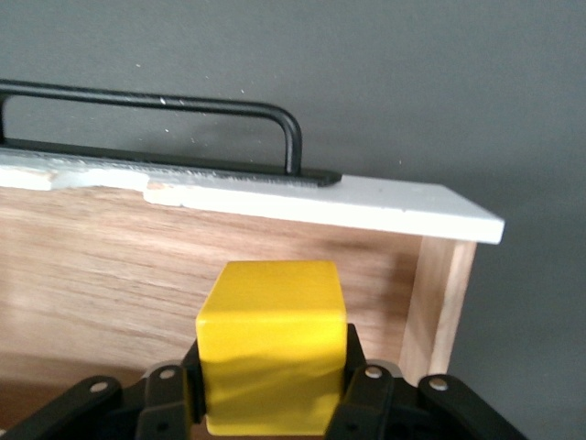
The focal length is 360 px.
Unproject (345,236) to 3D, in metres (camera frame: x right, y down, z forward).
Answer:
(0.029, 0.009, 0.206)

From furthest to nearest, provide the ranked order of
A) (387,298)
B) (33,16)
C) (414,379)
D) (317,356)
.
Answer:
(33,16) → (387,298) → (414,379) → (317,356)

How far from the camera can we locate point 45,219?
0.714 feet

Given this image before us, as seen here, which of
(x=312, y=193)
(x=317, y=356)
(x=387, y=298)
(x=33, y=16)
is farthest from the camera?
(x=33, y=16)

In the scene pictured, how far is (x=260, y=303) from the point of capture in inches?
4.74

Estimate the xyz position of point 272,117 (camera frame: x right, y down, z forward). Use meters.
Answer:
(-0.011, -0.047, 0.161)

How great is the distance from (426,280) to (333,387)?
0.091 meters

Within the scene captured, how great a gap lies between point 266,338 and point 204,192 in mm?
60

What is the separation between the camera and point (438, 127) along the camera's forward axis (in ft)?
0.983

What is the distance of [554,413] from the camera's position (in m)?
0.370

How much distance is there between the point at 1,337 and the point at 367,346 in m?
0.253

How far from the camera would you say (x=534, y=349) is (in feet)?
1.154

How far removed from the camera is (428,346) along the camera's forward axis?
172 mm

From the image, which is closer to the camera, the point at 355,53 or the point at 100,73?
the point at 355,53

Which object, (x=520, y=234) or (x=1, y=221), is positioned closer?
(x=1, y=221)

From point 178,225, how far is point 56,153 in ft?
0.235

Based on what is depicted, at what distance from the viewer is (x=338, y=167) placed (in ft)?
1.036

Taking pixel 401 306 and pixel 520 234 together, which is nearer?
pixel 401 306

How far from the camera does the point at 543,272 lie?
1.080ft

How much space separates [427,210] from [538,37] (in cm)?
24.1

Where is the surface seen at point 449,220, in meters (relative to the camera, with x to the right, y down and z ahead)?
(0.057, 0.000, 0.132)

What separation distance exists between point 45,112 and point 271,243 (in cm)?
26.8

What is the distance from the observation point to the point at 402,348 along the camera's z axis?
221 millimetres
